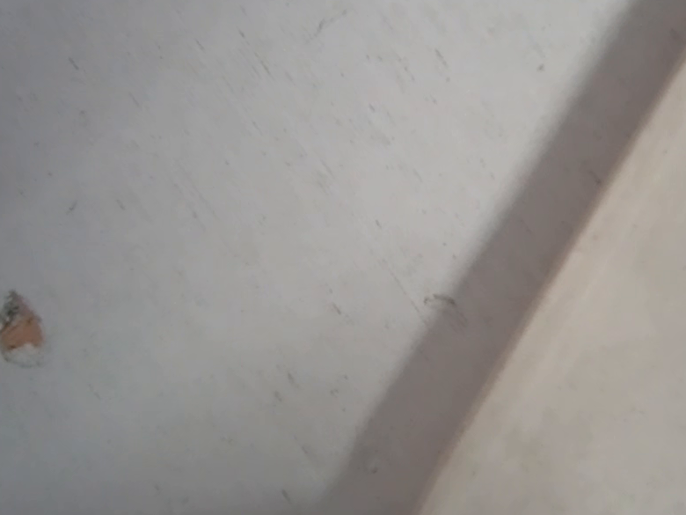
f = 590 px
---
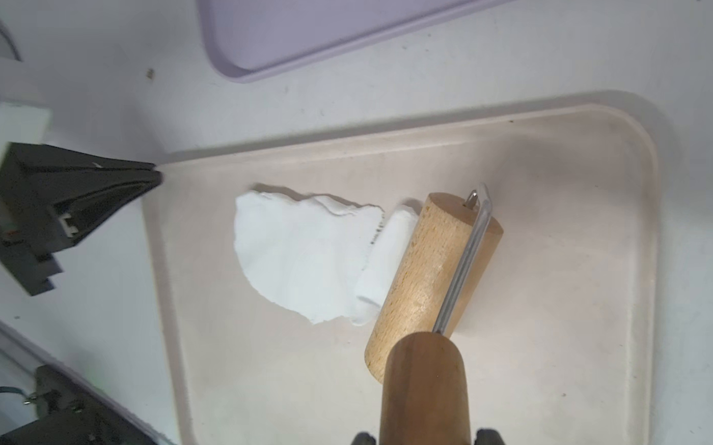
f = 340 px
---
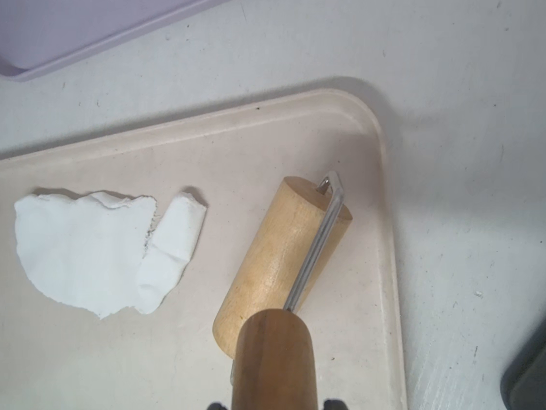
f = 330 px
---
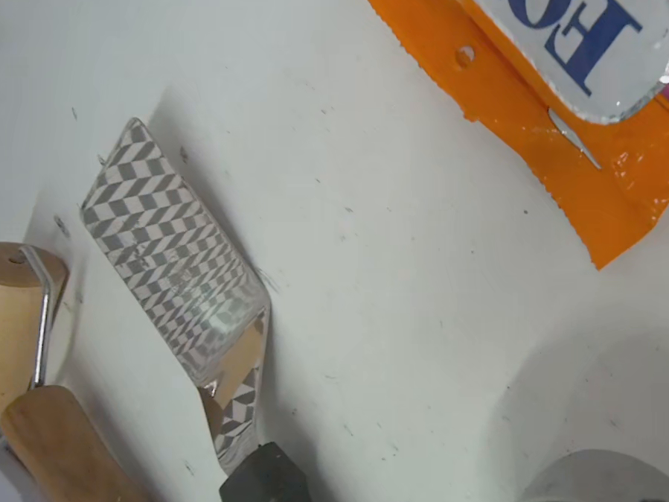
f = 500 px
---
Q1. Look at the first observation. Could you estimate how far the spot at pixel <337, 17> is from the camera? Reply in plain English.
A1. The spot at pixel <337, 17> sits about 9.7 cm away.

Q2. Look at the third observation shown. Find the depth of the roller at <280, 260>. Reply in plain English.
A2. Roughly 15.5 cm from the viewpoint.

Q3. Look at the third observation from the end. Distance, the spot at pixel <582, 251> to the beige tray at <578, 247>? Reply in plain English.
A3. It comes to 0.3 cm.

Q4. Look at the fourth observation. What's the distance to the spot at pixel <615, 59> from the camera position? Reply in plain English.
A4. The camera is 10.2 cm from the spot at pixel <615, 59>.

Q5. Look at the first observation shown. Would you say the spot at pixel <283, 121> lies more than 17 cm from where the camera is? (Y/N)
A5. N

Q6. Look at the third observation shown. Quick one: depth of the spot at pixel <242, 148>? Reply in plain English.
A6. About 21.3 cm from the camera.

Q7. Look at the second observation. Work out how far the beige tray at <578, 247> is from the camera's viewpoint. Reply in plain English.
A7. Its depth is about 17.7 cm.

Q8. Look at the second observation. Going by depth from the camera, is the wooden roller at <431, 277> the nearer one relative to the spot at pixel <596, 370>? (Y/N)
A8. Y

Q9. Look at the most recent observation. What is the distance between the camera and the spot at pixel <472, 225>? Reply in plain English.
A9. 15.4 cm or so.

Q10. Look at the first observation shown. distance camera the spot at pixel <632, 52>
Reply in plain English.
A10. Somewhere near 9.8 cm.

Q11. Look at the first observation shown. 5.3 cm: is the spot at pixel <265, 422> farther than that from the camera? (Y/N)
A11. Y

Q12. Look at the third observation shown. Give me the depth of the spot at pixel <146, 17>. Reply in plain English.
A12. About 22.1 cm.

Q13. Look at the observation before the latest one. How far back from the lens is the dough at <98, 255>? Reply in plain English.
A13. The camera is 23.9 cm from the dough at <98, 255>.

